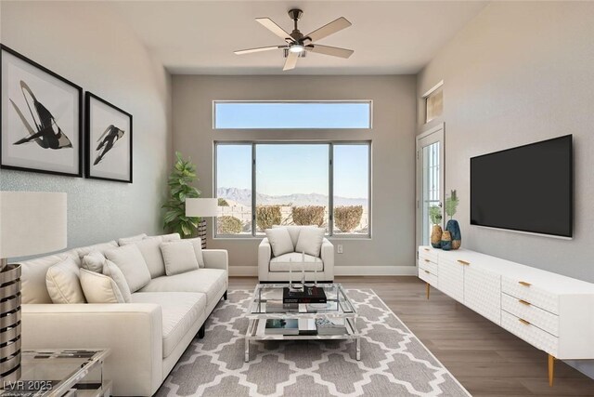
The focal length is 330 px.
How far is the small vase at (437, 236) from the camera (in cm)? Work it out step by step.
Opposite edges: (437, 224), (435, 248)
Actual span ≈ 28.3 cm
Span in pixels = √((437 − 435)² + (248 − 224)²) = 24 px
Depth = focal length × actual span ÷ span in pixels = 330 × 28.3 ÷ 24 = 389.1 cm
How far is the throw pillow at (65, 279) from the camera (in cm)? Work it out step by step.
Opposite edges: (68, 255), (68, 303)
Actual span ≈ 28.5 cm
Span in pixels = 303 − 255 = 48 px
Depth = focal length × actual span ÷ span in pixels = 330 × 28.5 ÷ 48 = 195.9 cm
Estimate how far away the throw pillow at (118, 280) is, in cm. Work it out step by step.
Opposite edges: (104, 261), (131, 296)
Actual span ≈ 29.1 cm
Span in pixels = √((131 − 104)² + (296 − 261)²) = 44 px
Depth = focal length × actual span ÷ span in pixels = 330 × 29.1 ÷ 44 = 218.2 cm
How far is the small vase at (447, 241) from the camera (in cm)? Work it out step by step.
Opposite edges: (446, 230), (446, 250)
Actual span ≈ 23.2 cm
Span in pixels = 250 − 230 = 20 px
Depth = focal length × actual span ÷ span in pixels = 330 × 23.2 ÷ 20 = 382.8 cm
